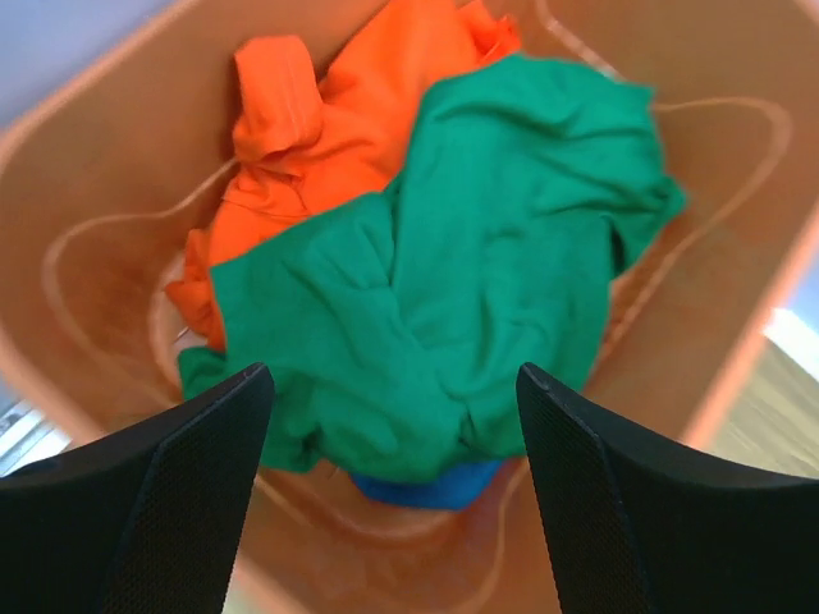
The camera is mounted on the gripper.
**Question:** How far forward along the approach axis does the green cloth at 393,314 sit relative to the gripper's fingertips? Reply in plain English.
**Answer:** Estimated 6.0 centimeters.

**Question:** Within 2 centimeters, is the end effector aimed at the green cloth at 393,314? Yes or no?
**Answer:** No

